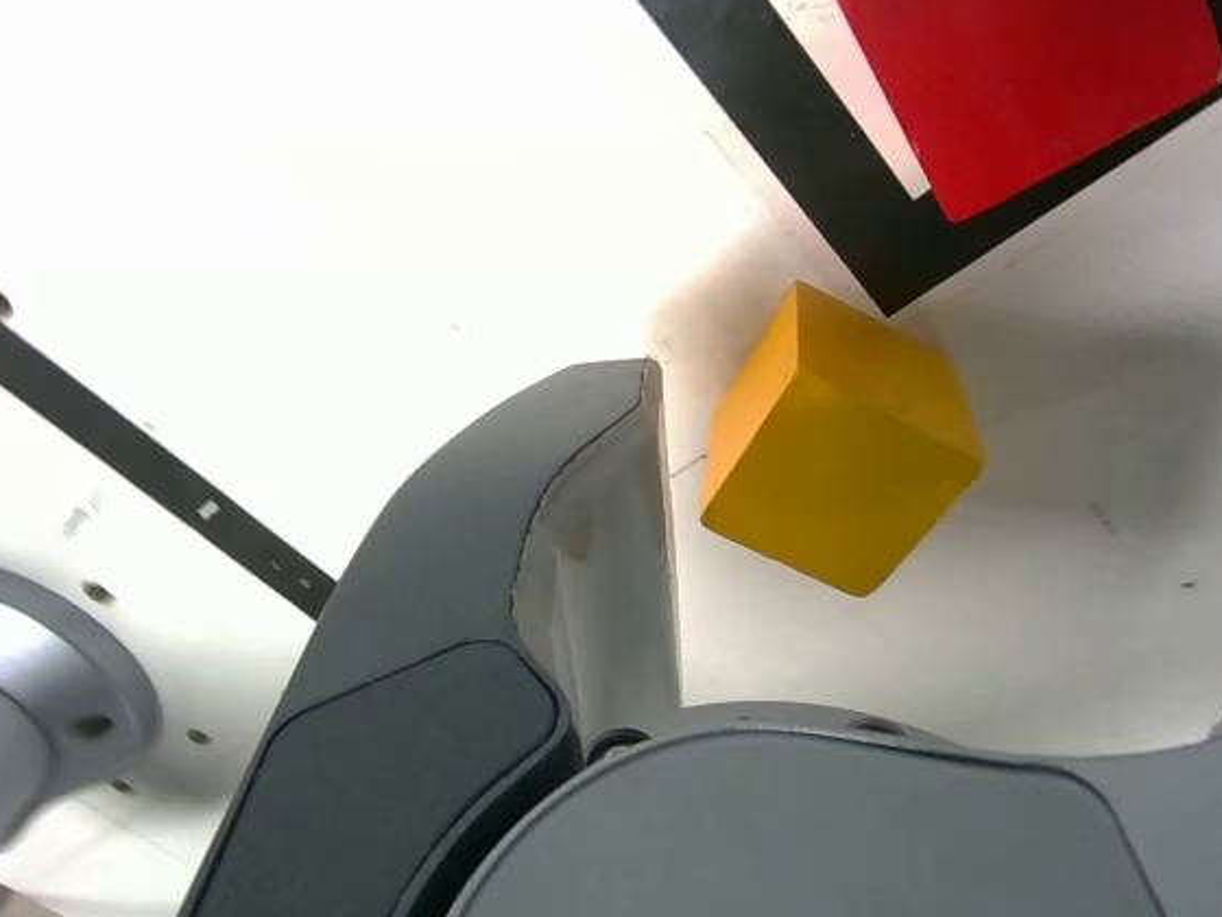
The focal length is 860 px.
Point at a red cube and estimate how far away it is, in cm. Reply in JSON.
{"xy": [1022, 42], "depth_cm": 11.6}
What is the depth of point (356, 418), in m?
0.216
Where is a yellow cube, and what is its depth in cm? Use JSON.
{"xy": [843, 444], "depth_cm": 15.5}
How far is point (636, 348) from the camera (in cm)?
19.5
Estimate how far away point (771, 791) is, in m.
0.057
